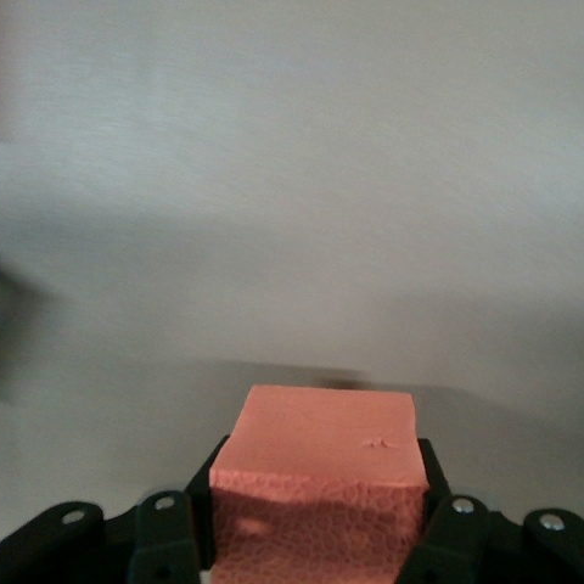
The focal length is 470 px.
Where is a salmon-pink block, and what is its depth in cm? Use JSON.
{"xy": [318, 477], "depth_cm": 12.4}
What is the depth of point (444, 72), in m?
0.20
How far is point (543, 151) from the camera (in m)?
0.20
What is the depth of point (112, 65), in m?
0.20
